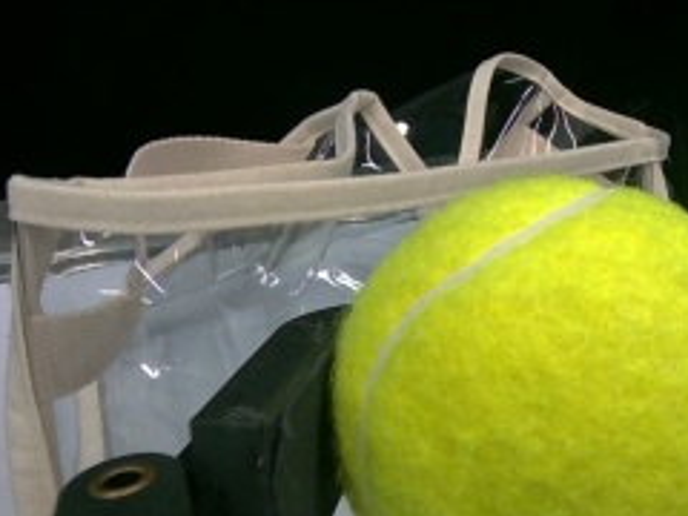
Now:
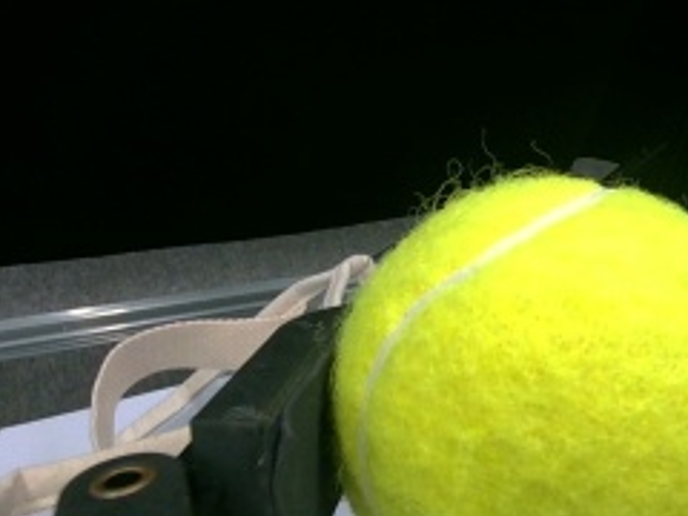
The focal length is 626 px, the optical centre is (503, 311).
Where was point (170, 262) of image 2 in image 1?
hidden
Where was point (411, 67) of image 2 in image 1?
[400, 8]
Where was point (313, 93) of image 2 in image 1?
[303, 30]
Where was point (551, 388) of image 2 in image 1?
moved
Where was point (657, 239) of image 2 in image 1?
on the gripper
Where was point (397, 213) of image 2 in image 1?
hidden
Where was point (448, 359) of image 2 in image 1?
moved
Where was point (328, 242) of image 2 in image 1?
hidden
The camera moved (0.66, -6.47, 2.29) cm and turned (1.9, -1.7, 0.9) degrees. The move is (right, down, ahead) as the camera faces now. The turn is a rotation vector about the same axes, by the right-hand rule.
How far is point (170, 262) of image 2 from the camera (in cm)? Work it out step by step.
Match in image 1: hidden, so can't triangulate
Estimated depth ~ 124.9 cm
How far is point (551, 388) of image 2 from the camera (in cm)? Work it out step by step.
Match in image 1: it moved, so can't triangulate
Estimated depth ~ 6.6 cm
